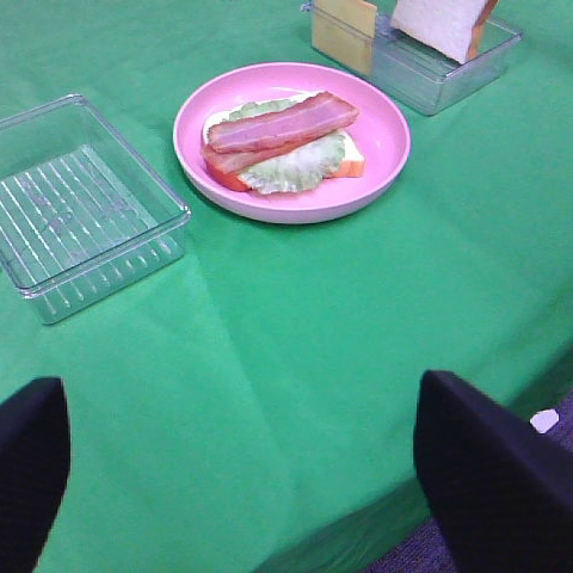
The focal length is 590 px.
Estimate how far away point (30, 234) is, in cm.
48.7
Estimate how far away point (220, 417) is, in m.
0.38
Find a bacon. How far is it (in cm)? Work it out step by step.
Position in the image: (294, 125)
Edge pixels: (213, 148), (352, 106)
Size in the image = sqrt((352 - 213)^2 + (148 - 106)^2) = 145 px
Actual size: about 13.4 cm
Depth = focal length * actual size / size in the image = 590 * 13.4 / 145 = 54.5 cm
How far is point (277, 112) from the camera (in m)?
0.54
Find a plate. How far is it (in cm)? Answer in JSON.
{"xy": [379, 130], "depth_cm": 55.2}
